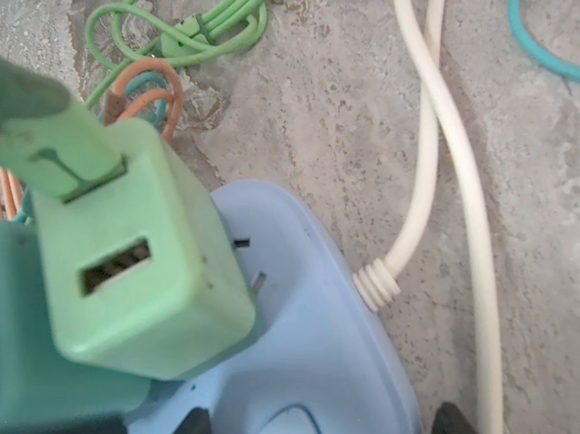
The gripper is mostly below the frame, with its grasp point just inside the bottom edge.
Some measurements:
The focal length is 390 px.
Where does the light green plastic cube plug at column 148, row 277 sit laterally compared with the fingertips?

25 mm left

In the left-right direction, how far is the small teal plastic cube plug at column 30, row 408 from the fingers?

48 mm left

